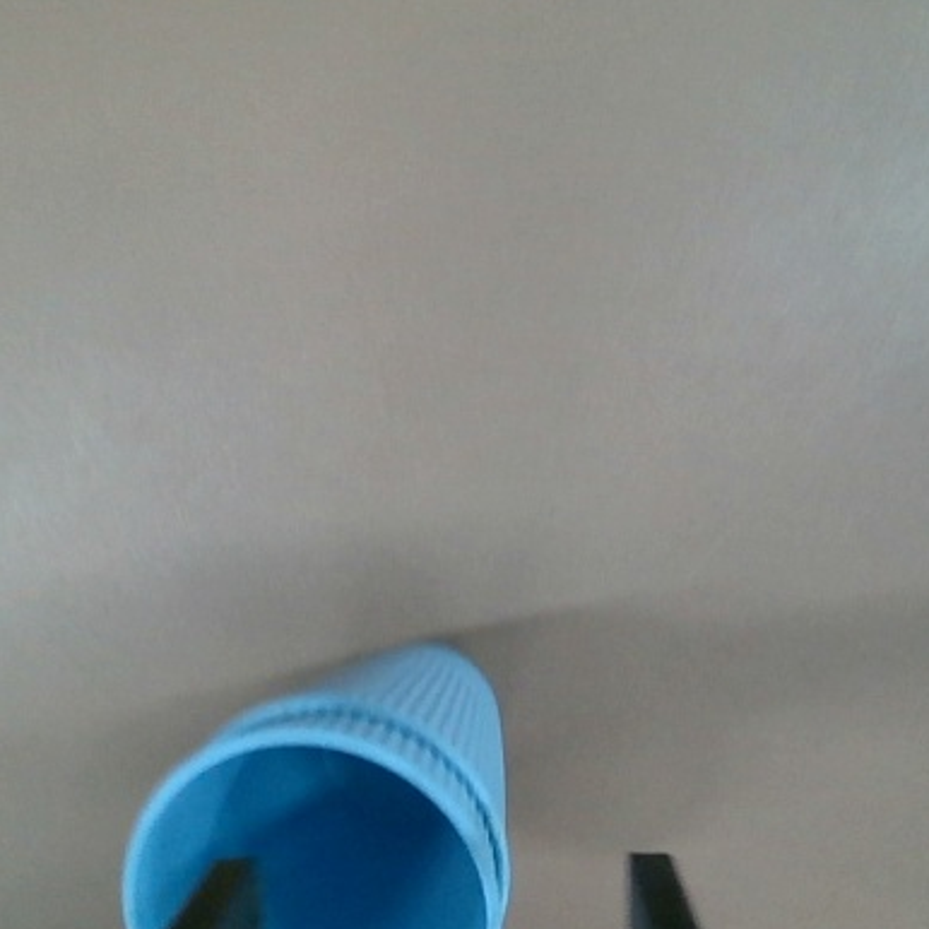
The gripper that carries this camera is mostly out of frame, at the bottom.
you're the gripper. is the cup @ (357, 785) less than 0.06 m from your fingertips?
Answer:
No.
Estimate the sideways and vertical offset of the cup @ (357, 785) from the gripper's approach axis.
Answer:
Left by 0.037 m, then down by 0.034 m.
